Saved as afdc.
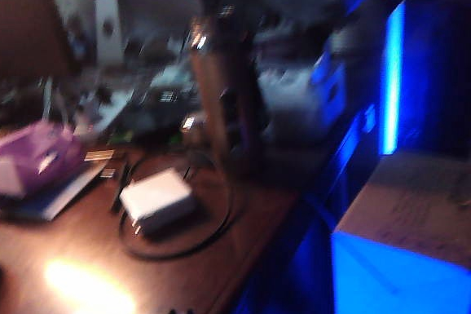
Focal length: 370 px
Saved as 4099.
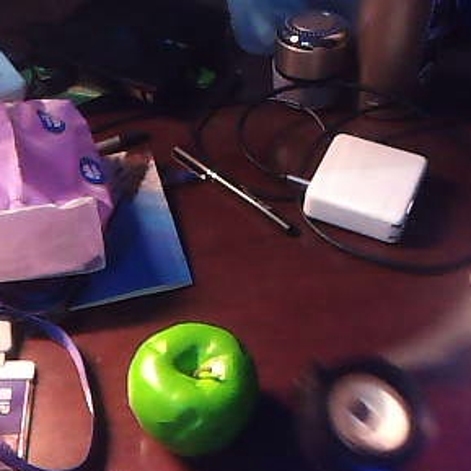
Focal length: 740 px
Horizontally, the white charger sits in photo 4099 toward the right.
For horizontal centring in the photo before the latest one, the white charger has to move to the right.
